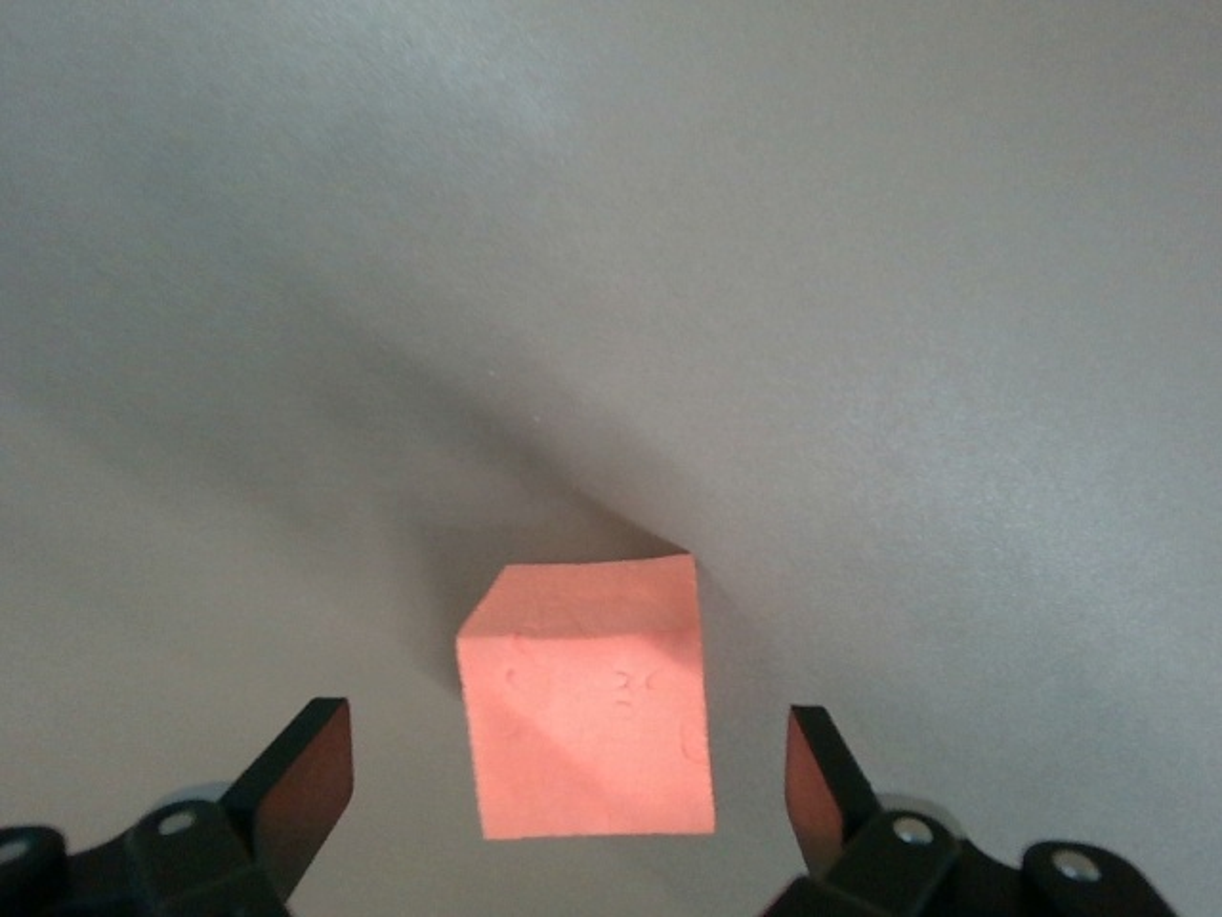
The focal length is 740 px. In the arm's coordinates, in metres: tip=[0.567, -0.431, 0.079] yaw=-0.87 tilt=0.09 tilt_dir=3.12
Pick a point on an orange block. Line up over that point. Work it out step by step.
Orange block: pixel (579, 654)
Where the gripper would land: (579, 708)
Gap right in the picture ~ 0.000 m
Gap up in the picture ~ 0.014 m
Picture right, in the arm's axes = (cos(yaw), sin(yaw)) = (cos(-0.87), sin(-0.87)) = (0.645, -0.764)
Picture up, in the arm's axes = (-sin(yaw), cos(yaw)) = (0.764, 0.645)
Move = gap right * picture right + gap up * picture up = 0.000 * (0.645, -0.764) + 0.014 * (0.764, 0.645) = (0.011, 0.009) m
Goal = tip + move = (0.567, -0.431) + (0.011, 0.009) = (0.578, -0.422) m
Distance to move = sqrt(0.011**2 + 0.009**2) = 0.014 m
Already lined up (within 0.02 m)? 0.014 < 0.02, so yes
